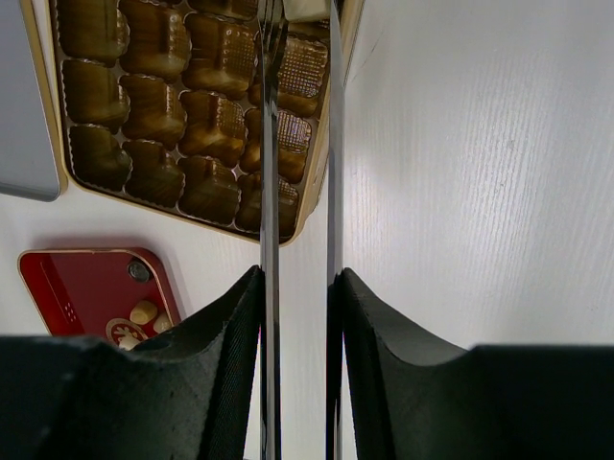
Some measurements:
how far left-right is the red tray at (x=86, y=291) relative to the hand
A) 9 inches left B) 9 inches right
A
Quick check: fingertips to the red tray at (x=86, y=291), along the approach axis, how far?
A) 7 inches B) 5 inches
B
